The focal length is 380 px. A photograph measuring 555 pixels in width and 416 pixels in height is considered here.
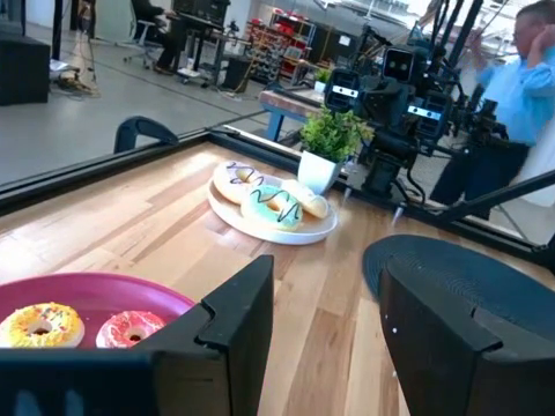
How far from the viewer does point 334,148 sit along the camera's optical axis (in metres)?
0.670

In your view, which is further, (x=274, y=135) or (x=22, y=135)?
(x=22, y=135)

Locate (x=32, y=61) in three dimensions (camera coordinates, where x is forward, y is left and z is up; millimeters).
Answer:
(3278, 2067, 1239)

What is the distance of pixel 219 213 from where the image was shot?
1.673 feet

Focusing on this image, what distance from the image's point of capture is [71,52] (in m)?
4.347

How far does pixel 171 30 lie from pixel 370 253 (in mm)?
5017

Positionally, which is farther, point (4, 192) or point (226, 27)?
point (226, 27)

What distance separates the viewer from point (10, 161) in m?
2.393

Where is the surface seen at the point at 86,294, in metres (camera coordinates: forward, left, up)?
(0.301, 0.150, -0.068)

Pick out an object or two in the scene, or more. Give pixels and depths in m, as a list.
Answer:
- red-pink plate (100, 295): 0.305 m

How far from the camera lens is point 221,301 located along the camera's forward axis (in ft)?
0.250

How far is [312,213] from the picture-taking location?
537 mm

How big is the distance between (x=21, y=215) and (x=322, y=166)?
0.459m

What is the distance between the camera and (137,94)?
454.4cm

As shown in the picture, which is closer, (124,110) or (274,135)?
(274,135)

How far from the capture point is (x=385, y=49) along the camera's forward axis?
54.6 cm

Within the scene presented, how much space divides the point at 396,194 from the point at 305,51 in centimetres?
414.8

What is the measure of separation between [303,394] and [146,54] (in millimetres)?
5542
